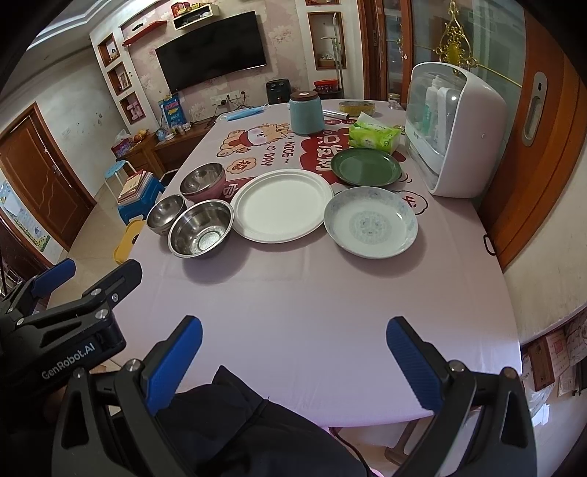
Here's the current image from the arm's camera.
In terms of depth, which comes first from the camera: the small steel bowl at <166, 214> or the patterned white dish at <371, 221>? The patterned white dish is in front.
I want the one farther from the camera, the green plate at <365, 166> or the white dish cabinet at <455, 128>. The farther one is the green plate.
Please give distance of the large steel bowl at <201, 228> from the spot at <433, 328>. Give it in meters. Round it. Around 0.49 m.
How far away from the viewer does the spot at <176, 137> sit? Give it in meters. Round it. The spot at <176, 137> sits about 1.94 m away.
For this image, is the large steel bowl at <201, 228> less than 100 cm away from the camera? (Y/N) Y.
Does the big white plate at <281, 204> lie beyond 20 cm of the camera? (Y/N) Y.
